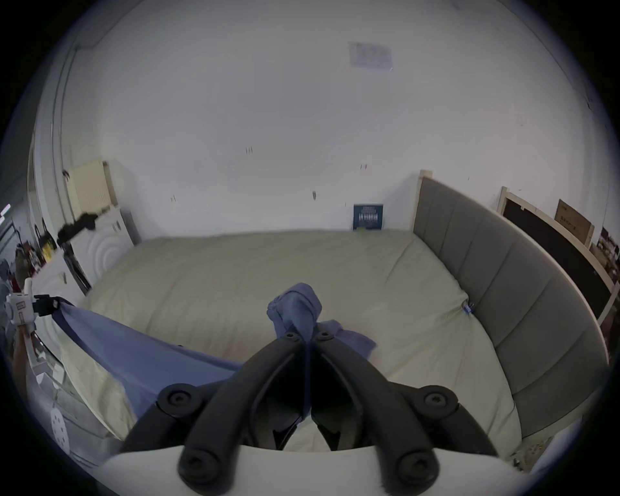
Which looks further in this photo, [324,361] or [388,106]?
[388,106]

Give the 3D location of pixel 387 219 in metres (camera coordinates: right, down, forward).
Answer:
(0.466, -0.176, 1.034)

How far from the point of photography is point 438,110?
2.156ft

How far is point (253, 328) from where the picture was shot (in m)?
0.50

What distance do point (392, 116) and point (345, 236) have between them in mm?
708

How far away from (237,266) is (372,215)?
0.79 metres

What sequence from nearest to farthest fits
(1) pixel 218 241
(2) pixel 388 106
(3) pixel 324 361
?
1. (3) pixel 324 361
2. (2) pixel 388 106
3. (1) pixel 218 241

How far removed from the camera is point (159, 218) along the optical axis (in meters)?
1.15

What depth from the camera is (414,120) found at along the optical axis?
2.369 feet

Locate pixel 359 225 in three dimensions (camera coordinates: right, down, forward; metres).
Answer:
(0.294, -0.135, 1.071)

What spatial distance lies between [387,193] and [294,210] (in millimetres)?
552

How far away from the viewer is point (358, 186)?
0.95m

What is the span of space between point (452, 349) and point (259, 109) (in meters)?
1.28

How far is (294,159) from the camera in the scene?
0.91 meters

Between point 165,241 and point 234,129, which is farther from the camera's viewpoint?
point 165,241

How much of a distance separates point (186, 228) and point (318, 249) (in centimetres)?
102.6

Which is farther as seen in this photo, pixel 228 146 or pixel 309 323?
pixel 228 146

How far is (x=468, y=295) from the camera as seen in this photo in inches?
18.67

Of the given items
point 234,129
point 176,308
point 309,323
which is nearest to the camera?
point 309,323

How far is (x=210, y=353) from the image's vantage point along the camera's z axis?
421mm

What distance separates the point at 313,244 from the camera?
36.00 inches

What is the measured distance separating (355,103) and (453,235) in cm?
77.6

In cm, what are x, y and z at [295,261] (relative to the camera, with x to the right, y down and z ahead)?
(-6.3, 5.6, 79.4)
